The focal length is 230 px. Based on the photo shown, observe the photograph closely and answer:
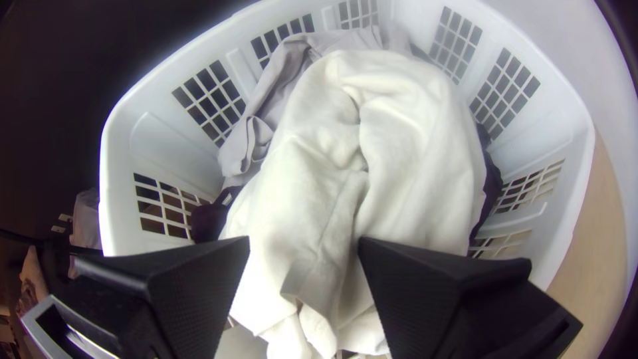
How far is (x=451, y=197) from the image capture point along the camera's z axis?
106 mm

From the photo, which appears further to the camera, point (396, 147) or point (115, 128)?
point (115, 128)

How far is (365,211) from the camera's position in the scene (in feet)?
0.363

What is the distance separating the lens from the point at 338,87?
0.133 metres

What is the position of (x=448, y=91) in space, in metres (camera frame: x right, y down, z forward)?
(0.085, -0.054, 0.106)

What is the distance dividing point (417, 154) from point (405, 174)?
0.014 meters

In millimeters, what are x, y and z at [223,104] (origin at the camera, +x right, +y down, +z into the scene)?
(-117, -118, 310)

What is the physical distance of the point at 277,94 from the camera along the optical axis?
1.101ft

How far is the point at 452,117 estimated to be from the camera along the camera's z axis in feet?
0.345

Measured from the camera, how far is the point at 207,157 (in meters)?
0.343

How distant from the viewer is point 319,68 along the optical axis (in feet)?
0.433

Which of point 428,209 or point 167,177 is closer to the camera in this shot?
point 428,209

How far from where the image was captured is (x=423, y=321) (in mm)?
55

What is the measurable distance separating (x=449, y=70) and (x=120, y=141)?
1.744 feet

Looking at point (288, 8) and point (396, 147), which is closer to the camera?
point (396, 147)

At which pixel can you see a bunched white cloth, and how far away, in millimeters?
(412, 173), 111 millimeters

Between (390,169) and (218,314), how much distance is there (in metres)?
0.104

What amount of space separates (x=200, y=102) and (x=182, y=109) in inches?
1.08
